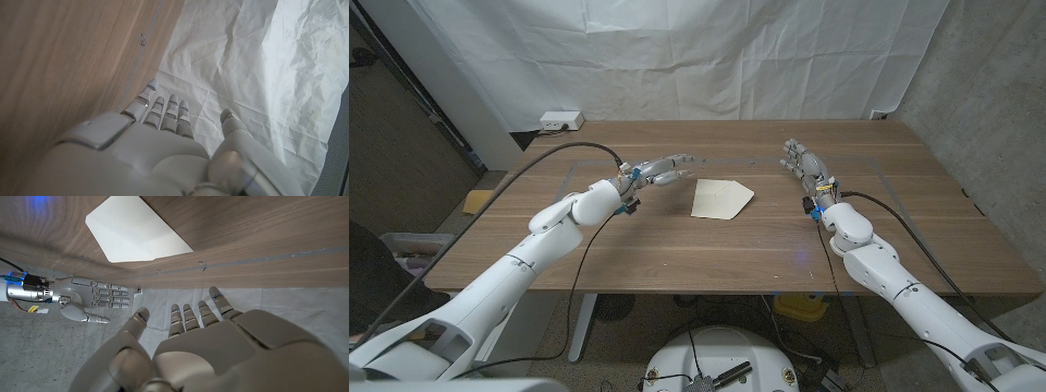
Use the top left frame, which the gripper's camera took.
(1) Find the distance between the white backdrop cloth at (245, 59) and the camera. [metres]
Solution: 0.488 m
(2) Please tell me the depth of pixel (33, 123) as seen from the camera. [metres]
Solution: 0.104 m
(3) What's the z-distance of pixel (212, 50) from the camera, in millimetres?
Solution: 508 mm
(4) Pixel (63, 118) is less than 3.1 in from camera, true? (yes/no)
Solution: no
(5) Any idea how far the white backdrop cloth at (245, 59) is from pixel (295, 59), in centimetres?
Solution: 25.3 cm
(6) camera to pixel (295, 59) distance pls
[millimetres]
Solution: 534 mm
